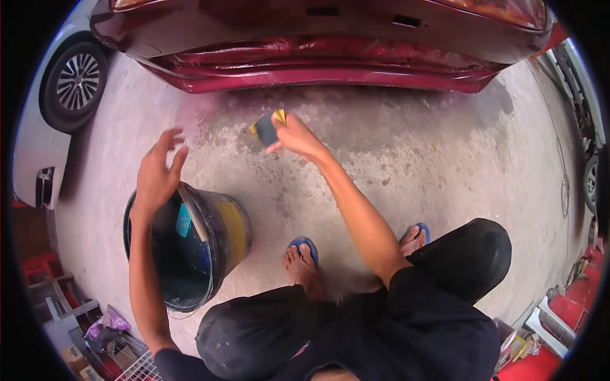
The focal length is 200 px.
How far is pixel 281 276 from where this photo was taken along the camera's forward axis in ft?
2.083

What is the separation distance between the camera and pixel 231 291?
64.2 cm

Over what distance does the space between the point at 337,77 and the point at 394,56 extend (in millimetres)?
153

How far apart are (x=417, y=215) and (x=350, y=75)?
1.659 ft

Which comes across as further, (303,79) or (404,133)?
(404,133)

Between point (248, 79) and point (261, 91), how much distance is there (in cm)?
22.1

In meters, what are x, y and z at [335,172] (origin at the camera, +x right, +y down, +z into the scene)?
(0.043, -0.037, 0.336)

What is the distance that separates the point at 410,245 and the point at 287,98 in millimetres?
662

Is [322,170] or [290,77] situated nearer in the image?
[322,170]

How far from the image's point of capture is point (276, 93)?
0.641 metres

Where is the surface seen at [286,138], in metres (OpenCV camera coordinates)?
(-0.044, -0.101, 0.341)

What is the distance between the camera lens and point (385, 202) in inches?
24.50

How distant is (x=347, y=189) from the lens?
339 millimetres

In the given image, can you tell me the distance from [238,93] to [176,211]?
482 mm

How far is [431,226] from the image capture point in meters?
0.613

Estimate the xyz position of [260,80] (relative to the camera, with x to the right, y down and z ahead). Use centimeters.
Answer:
(-13.1, -29.8, 43.7)

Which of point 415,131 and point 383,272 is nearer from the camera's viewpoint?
point 383,272

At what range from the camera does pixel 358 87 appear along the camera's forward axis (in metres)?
0.627

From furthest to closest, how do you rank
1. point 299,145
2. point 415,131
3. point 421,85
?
point 415,131 > point 421,85 > point 299,145

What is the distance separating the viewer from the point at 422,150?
61.2 cm

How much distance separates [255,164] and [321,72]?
0.369m

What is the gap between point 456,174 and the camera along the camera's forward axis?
0.612 meters

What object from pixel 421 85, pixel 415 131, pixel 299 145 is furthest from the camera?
pixel 415 131
